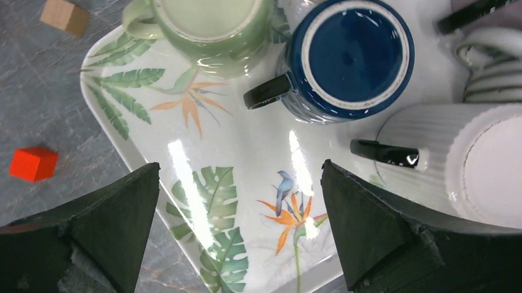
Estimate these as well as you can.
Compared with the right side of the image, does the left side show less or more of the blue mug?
less
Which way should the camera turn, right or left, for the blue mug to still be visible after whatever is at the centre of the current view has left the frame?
right
